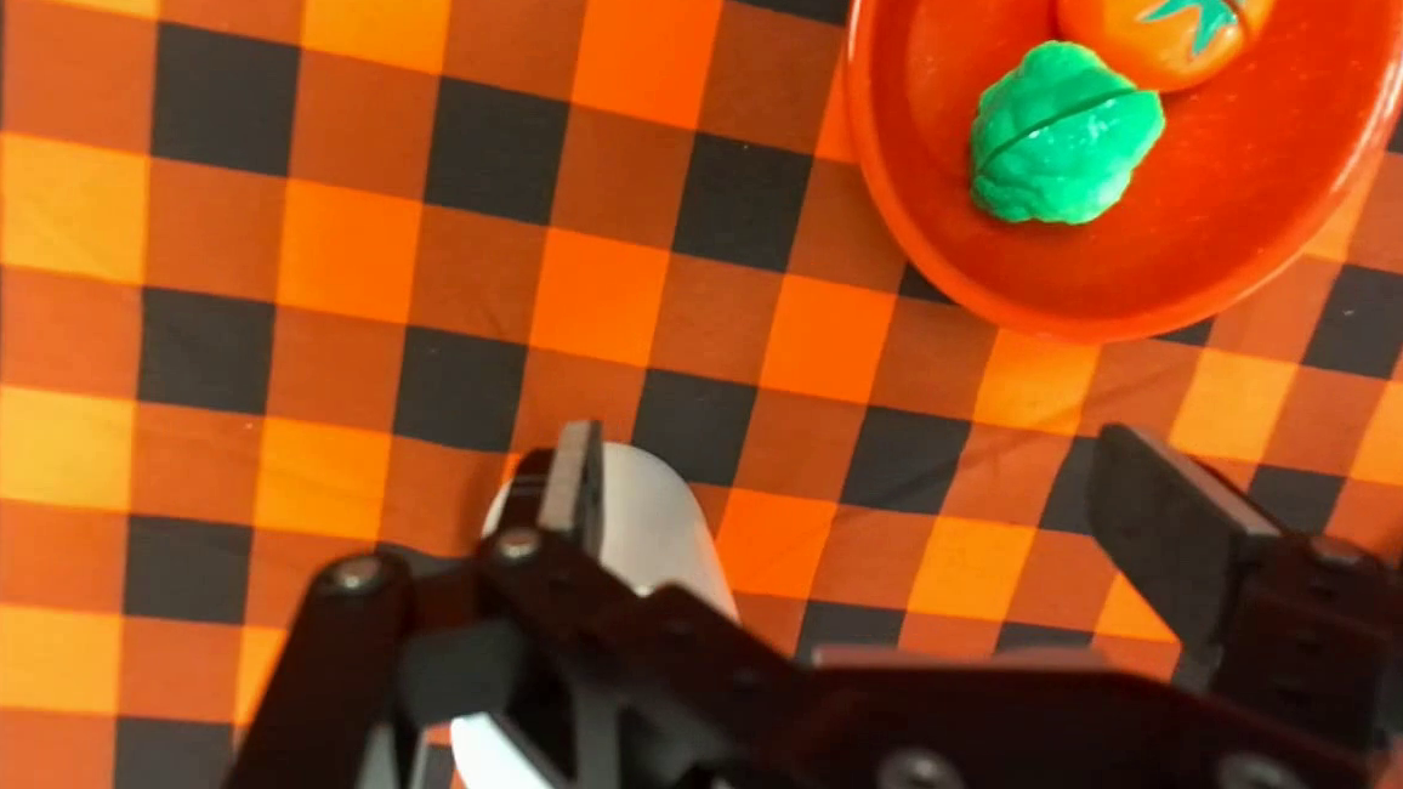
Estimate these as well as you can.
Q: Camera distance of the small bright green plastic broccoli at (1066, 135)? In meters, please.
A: It's roughly 0.249 m from the lens.
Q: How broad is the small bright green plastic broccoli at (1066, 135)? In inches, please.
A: I'd say 2.0 in.
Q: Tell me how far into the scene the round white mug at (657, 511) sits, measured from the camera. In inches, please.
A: It's 10.9 in away.
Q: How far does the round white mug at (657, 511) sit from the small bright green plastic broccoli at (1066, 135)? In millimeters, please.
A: Estimated: 162 mm.
